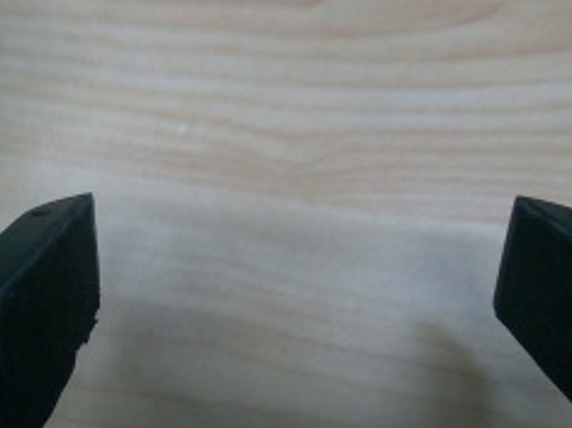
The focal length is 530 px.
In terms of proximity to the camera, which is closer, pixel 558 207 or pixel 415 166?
pixel 558 207

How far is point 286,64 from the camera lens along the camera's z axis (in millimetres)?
153

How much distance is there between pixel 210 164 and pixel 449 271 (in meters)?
0.064

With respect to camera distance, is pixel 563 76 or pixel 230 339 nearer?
pixel 230 339

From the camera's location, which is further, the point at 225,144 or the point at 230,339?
the point at 225,144

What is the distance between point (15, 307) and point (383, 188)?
0.095 meters

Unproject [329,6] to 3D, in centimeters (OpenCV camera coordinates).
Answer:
(1.4, -6.6, 16.6)

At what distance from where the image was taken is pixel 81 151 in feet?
0.438

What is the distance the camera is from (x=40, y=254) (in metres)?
0.070

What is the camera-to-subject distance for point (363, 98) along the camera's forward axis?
149mm

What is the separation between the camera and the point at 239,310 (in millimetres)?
118

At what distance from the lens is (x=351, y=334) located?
0.118 metres

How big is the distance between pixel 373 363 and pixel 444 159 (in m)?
0.058

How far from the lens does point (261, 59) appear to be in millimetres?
153

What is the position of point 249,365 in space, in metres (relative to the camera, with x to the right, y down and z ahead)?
(-0.008, 0.032, 0.113)

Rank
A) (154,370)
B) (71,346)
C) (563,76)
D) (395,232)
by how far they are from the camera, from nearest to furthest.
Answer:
1. (71,346)
2. (154,370)
3. (395,232)
4. (563,76)

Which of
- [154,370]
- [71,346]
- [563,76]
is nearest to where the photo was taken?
[71,346]

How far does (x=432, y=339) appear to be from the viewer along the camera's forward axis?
0.120 m

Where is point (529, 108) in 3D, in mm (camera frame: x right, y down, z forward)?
(68, -30, 152)

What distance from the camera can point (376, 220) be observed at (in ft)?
0.433

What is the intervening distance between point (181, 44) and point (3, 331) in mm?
113

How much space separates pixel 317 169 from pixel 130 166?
1.89 inches

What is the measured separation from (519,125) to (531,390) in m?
0.071
